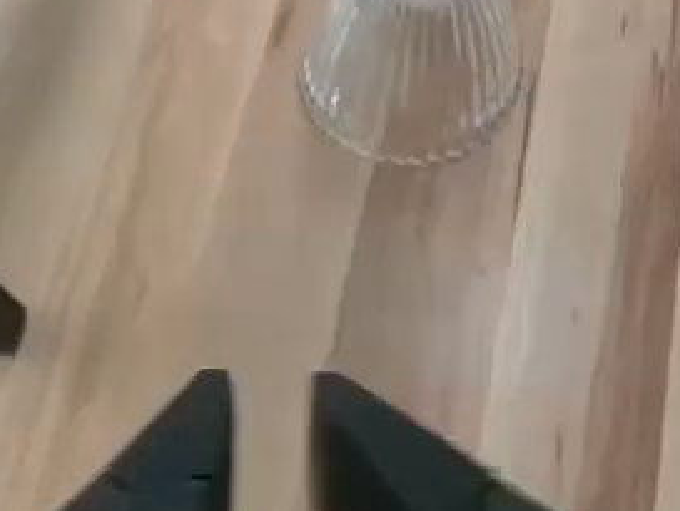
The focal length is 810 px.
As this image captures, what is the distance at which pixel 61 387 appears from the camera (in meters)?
0.230

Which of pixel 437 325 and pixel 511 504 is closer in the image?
pixel 511 504

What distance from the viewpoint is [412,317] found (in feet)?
0.786

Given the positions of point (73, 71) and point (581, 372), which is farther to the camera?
point (73, 71)

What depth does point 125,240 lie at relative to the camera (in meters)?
0.249

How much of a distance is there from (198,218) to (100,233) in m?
0.032

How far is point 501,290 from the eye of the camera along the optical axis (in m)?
0.243

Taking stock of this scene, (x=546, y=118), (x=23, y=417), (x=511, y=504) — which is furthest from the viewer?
(x=546, y=118)

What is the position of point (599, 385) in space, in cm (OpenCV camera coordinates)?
(6.8, 3.5, 23.2)

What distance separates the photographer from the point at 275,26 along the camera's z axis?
0.281 metres

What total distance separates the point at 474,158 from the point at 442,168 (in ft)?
0.034

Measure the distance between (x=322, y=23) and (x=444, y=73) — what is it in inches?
1.78

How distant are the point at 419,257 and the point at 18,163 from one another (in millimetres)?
135

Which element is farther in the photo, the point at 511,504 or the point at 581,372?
the point at 581,372

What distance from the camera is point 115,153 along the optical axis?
0.261 m

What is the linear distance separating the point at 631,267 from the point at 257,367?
0.109 metres

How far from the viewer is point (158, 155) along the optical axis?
0.856 feet

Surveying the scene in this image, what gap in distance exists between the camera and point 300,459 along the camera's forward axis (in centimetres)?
22.3

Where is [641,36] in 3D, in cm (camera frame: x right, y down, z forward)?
(9.2, -6.9, 27.6)

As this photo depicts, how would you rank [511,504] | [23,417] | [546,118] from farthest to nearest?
[546,118]
[23,417]
[511,504]

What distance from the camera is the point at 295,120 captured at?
0.266 m

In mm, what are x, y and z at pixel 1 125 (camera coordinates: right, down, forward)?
(-118, -45, 266)

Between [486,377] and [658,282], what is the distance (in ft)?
0.182
